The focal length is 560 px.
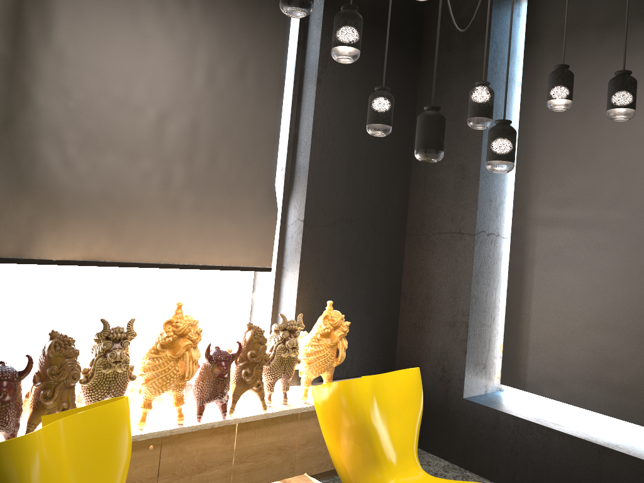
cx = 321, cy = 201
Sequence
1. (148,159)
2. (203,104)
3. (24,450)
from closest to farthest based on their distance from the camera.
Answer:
(24,450)
(148,159)
(203,104)

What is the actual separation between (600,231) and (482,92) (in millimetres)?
1805

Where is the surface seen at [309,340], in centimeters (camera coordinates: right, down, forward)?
(-8, 89, 354)

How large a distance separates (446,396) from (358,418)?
1.62m

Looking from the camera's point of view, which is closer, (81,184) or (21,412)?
(21,412)

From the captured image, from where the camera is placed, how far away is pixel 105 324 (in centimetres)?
268

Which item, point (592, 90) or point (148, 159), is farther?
point (592, 90)

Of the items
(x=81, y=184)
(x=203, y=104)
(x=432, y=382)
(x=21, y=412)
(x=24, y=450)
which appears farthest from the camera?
(x=432, y=382)

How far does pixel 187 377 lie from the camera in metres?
2.90

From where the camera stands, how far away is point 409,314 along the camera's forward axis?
4.57 meters

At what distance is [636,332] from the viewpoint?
3653 mm

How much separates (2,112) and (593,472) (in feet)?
13.0

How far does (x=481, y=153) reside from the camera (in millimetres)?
4211

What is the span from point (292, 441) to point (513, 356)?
189 centimetres

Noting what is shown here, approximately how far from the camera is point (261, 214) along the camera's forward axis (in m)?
4.01

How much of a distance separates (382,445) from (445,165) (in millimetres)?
2317

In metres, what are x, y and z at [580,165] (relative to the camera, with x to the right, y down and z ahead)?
(1.88, -0.26, 4.06)

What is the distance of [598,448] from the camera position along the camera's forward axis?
3.35 meters

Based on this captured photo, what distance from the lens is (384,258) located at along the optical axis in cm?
453

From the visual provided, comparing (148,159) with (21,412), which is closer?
(21,412)

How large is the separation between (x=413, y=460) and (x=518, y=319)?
5.65 feet

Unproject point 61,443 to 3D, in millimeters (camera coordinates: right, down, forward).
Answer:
(-914, 848, 1950)

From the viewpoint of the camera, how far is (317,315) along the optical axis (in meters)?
4.08
